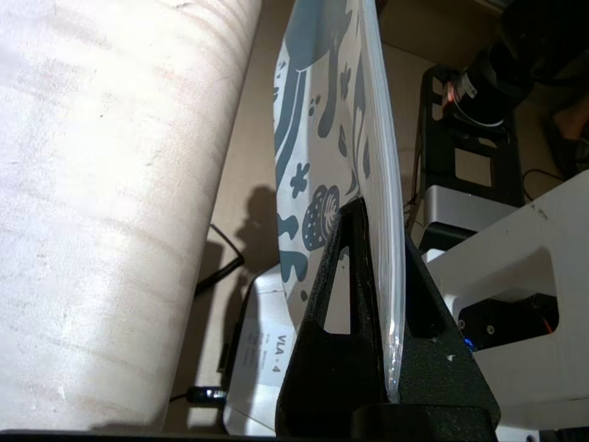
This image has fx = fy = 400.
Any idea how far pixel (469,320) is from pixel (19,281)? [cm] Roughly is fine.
roughly 40 cm
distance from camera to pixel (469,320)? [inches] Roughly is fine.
Somewhere near 17 in.
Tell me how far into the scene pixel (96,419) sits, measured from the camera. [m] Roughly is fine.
0.17 m, roughly.
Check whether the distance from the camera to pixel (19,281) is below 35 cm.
Yes.
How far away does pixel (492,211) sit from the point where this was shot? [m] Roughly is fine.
About 0.49 m from the camera.
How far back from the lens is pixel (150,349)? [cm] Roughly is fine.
Roughly 19 cm.
